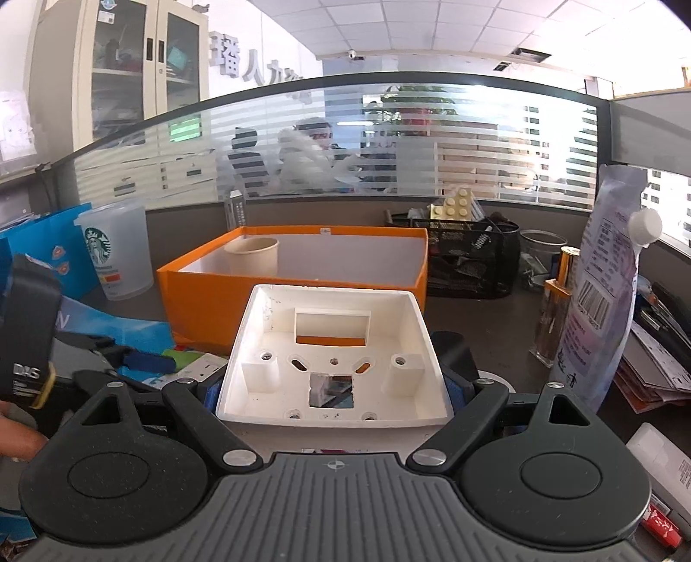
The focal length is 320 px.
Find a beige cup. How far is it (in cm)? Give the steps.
Location: (253, 255)
Edges: (224, 255), (278, 257)
Size in the image = √((278 - 224)² + (257 - 255)²) = 54 px
Real size ≈ 7.0 cm
Depth = focal length · real size / size in the image = 320 · 7.0 / 54 = 41.5 cm
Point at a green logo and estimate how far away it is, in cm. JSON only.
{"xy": [96, 246], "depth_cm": 46.0}
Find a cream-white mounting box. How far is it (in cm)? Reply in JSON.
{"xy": [332, 359], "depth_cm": 14.4}
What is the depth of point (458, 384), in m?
0.096
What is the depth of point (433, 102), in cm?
44.6
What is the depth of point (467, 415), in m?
0.067
